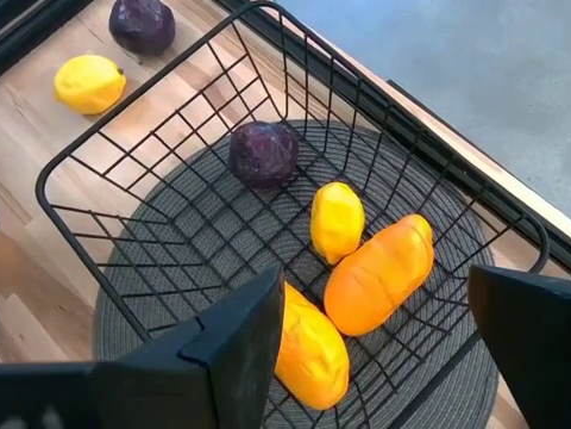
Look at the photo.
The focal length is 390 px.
Suppose the purple plum stays put and the gripper edges right from the camera's view. Does the gap between them shrink?
A: yes B: no
B

Measuring the gap starting at the gripper and ending at the purple plum, which direction would the ruler point, from the camera's view, right or left?
A: left B: right
A

